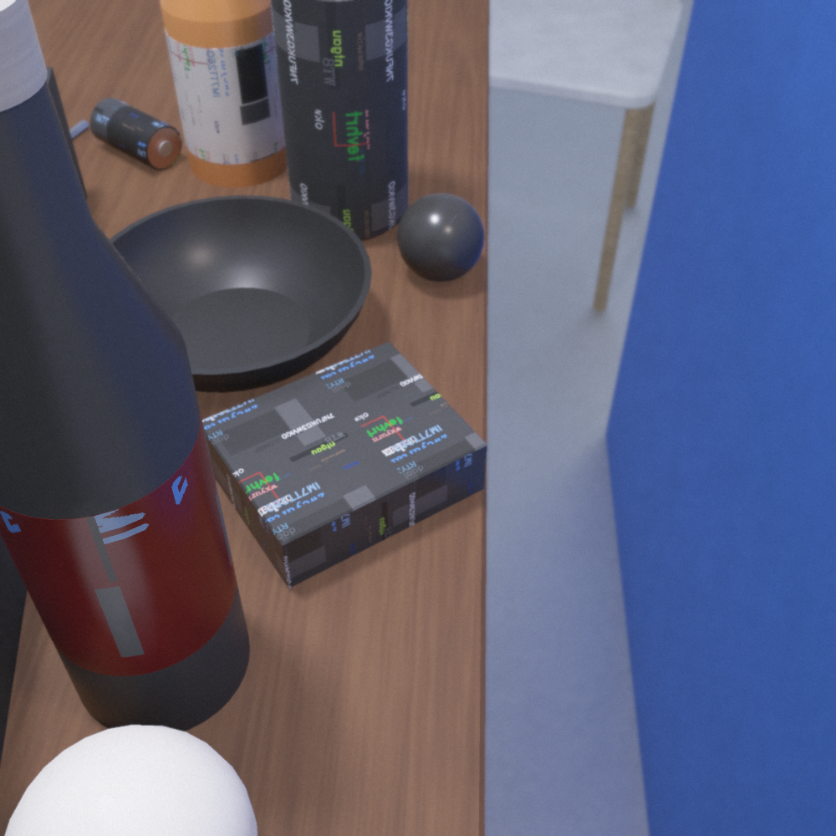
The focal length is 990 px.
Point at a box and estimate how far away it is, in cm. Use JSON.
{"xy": [343, 461], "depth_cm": 37.5}
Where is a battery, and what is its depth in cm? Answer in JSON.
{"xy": [135, 134], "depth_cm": 55.2}
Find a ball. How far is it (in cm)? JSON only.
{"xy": [440, 237], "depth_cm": 46.5}
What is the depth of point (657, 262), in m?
1.330
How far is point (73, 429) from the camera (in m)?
0.226
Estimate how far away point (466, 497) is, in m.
0.398
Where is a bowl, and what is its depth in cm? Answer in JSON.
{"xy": [250, 284], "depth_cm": 48.6}
